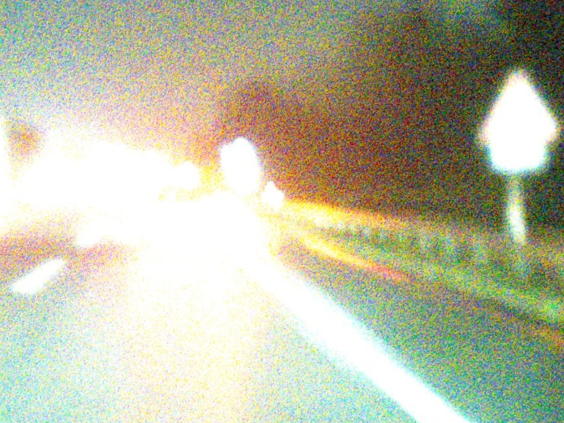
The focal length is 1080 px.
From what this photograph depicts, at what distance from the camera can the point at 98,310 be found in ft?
41.8

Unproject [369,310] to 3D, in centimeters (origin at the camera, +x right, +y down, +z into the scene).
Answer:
(108, 117, 1366)

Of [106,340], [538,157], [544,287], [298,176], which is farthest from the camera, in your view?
[298,176]

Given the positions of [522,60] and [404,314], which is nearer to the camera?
[404,314]

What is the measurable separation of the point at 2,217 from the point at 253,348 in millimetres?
35137

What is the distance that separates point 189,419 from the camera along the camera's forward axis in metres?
7.11

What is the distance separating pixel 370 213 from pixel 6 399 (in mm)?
34391

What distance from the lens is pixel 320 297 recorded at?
14.7 meters

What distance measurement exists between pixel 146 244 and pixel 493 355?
10.9m

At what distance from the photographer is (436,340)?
11048mm

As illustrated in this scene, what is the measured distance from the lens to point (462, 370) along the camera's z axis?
9122 millimetres

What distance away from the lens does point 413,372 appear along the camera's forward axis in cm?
919

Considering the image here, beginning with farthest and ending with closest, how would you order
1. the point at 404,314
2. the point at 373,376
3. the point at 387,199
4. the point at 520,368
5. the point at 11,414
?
1. the point at 387,199
2. the point at 404,314
3. the point at 520,368
4. the point at 373,376
5. the point at 11,414

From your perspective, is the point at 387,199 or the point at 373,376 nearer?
the point at 373,376

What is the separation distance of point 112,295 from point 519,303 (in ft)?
18.1

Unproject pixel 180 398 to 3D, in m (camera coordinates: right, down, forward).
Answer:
(-0.73, 1.29, 7.82)

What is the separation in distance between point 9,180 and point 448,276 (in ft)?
95.5

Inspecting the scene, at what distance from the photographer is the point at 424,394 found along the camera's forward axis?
26.9ft

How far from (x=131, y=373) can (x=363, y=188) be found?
33161mm

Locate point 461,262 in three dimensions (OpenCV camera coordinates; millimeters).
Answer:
(3345, 898, 20775)

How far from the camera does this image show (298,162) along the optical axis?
3151 inches

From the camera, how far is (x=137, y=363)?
9.06 m

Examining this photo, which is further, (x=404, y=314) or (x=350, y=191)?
(x=350, y=191)
